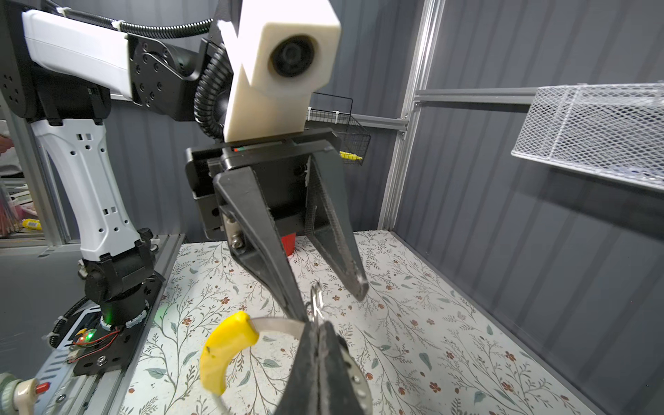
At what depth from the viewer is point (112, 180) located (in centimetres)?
36.5

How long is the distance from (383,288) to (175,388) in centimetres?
45.9

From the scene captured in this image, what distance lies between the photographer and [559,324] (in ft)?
1.50

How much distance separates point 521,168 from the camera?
0.51 metres

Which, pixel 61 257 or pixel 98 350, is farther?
pixel 61 257

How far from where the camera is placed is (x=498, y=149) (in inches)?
21.94

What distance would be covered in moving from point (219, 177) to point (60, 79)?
1.159ft

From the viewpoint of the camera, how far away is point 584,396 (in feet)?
1.34

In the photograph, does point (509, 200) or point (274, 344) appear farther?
point (509, 200)

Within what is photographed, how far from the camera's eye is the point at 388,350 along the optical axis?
44.2 cm

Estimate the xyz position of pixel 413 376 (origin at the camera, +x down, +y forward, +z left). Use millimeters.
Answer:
(283, 402, -162)

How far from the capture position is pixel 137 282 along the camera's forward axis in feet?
1.32

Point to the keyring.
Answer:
(230,354)

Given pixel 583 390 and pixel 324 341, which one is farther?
pixel 583 390

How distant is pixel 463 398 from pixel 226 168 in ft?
1.62

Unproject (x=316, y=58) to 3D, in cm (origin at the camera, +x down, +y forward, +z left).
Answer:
(-6.0, 10.3, 0.1)

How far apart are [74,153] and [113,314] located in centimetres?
25.8

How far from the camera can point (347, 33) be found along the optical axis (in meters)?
0.68
